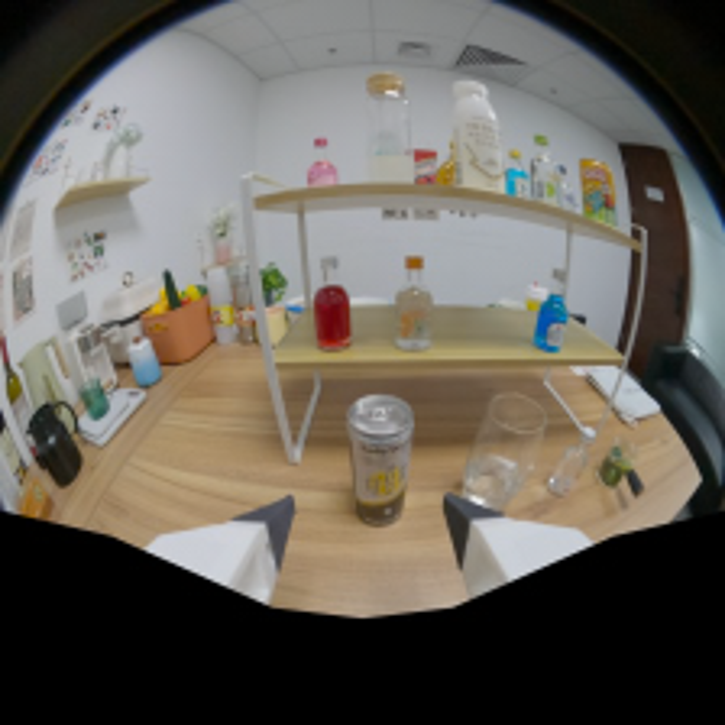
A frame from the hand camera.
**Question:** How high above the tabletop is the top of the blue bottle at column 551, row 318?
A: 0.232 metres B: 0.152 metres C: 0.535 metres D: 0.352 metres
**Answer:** A

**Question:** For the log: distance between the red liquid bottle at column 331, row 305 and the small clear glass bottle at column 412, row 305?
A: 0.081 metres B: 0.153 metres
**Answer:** A

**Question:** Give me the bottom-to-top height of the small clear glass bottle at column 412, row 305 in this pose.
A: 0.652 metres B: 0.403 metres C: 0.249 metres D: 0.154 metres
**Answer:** C

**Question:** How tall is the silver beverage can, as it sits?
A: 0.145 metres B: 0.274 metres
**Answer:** A

